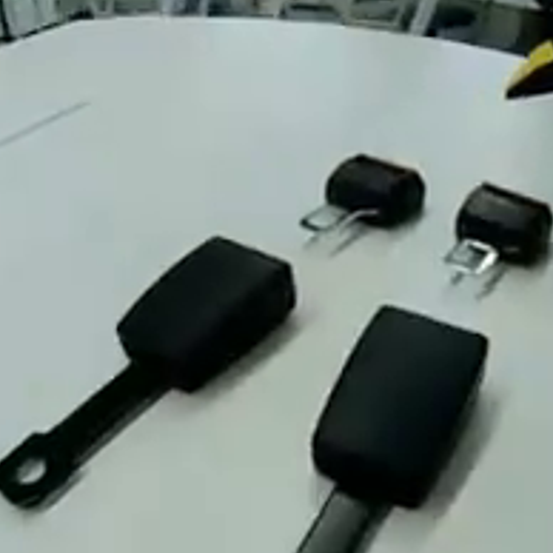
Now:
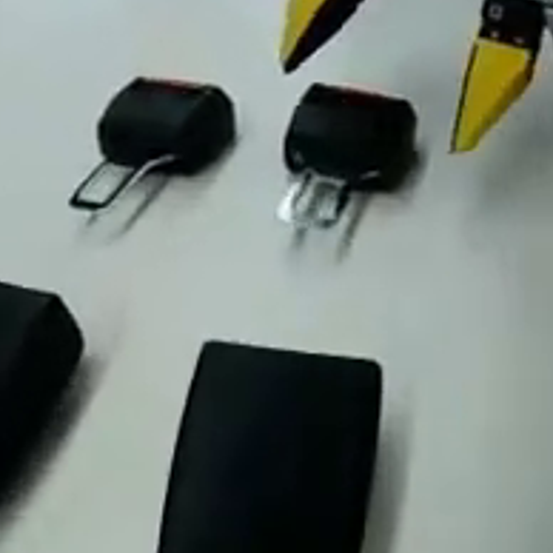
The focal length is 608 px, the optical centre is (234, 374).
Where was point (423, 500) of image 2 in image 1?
[503, 445]
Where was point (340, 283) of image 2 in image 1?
[479, 313]
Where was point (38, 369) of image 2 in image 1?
[259, 312]
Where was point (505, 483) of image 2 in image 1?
out of view
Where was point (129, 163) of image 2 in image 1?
[345, 208]
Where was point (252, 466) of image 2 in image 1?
[396, 372]
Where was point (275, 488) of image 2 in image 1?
[408, 387]
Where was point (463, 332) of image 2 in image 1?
out of view
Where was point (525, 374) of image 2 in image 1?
out of view
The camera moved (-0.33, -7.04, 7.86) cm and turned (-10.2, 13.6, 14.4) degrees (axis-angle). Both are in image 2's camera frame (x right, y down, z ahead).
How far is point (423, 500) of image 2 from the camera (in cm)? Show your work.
In image 1: (503, 445)
Lens distortion: too large to triangulate
Estimated depth ≈ 16.7 cm
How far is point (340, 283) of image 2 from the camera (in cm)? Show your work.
In image 1: (479, 313)
Lens distortion: too large to triangulate
Estimated depth ≈ 21.3 cm
